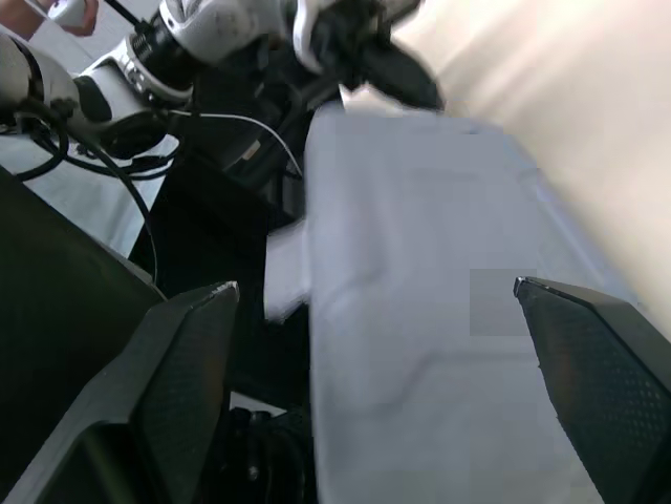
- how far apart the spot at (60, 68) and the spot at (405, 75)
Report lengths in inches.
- 9.8in
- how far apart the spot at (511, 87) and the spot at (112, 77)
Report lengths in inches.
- 12.5in
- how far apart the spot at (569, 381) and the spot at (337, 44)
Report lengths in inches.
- 9.7in
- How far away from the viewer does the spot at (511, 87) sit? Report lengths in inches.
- 12.6in
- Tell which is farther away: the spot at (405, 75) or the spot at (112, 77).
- the spot at (112, 77)
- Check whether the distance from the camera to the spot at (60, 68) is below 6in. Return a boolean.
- false
